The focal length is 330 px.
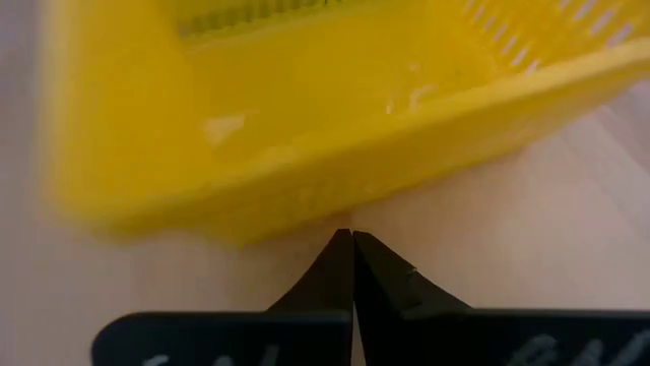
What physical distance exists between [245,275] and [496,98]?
0.09m

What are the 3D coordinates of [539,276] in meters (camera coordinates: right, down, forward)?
(0.074, 0.031, 0.112)

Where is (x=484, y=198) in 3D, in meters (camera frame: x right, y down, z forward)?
(0.062, 0.005, 0.126)

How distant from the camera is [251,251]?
0.12 m

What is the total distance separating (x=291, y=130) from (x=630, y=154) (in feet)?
0.46

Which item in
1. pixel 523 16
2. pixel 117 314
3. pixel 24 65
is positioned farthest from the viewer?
pixel 24 65

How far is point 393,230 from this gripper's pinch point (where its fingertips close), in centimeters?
1.9

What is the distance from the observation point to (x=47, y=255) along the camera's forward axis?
4.69 inches

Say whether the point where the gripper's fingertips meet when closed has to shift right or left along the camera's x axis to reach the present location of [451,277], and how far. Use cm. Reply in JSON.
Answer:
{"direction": "right", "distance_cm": 3.3}

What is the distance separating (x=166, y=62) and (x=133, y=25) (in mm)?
17

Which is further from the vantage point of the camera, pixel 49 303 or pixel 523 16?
pixel 523 16

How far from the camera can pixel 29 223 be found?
0.12 m

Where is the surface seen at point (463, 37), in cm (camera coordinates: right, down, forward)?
(6.9, -7.3, 16.1)

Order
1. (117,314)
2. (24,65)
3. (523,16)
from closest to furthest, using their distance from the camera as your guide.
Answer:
(117,314) < (523,16) < (24,65)

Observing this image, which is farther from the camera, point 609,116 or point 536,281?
point 609,116

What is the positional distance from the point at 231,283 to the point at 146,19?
0.11 meters

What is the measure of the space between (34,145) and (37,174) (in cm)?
1.6

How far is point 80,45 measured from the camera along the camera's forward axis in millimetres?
82

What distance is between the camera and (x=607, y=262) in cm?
11.4

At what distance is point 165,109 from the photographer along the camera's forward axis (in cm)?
11.1

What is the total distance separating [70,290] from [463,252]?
0.452ft

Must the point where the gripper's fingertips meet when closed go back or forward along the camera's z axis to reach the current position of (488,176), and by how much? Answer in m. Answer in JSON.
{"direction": "forward", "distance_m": 0.021}

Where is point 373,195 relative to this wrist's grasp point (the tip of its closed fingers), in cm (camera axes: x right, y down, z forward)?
(0.7, -1.5, 0.7)

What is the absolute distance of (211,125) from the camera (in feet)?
0.46

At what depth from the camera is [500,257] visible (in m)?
0.12

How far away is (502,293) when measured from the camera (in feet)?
0.36

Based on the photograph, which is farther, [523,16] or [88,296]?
[523,16]
